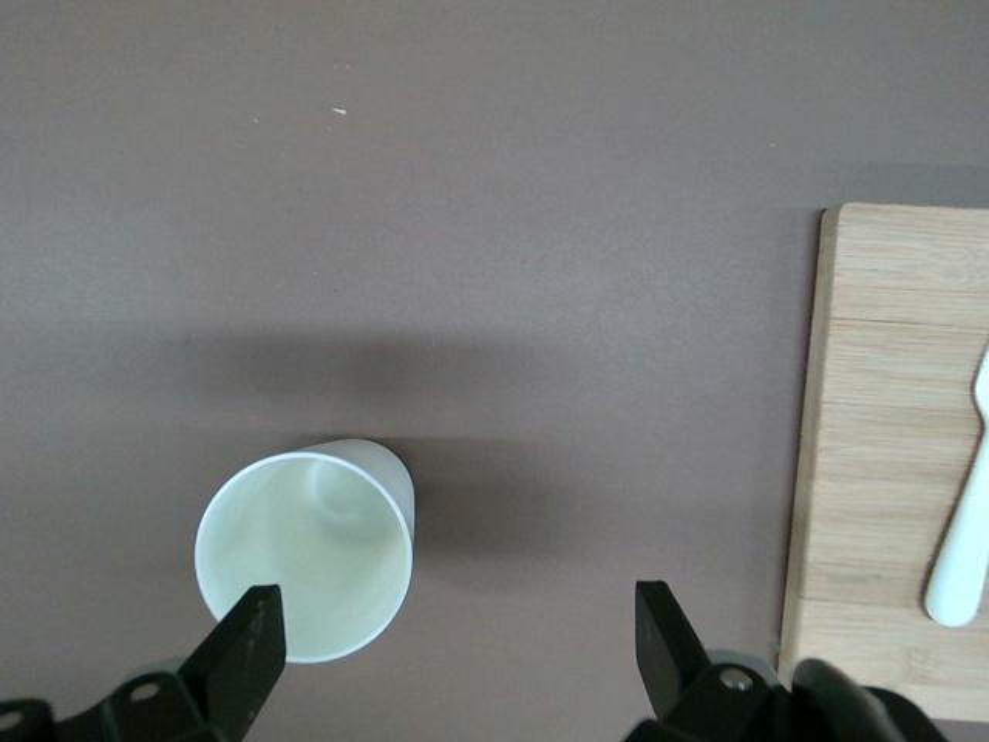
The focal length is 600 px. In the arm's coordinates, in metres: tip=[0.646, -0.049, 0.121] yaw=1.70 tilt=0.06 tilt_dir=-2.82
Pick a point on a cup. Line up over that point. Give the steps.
Cup: at (317, 518)
Going straight down, the gripper lands at: (476, 482)
Offset right in the image ≈ -0.074 m
Offset up in the image ≈ -0.015 m
Image right, in the arm's axes = (cos(yaw), sin(yaw)) = (cos(1.70), sin(1.70)) = (-0.129, 0.992)
Image up, in the arm's axes = (-sin(yaw), cos(yaw)) = (-0.992, -0.129)
Move = offset right · image right + offset up · image up = -0.074 · (-0.129, 0.992) + (-0.015) · (-0.992, -0.129) = (0.024, -0.071) m
Goal = tip + move = (0.646, -0.049) + (0.024, -0.071) = (0.670, -0.120) m
Length of the move = √(0.024² + (-0.071)²) = 0.075 m
Lined up before the move (within 0.02 m)? 0.075 ≥ 0.02, so no
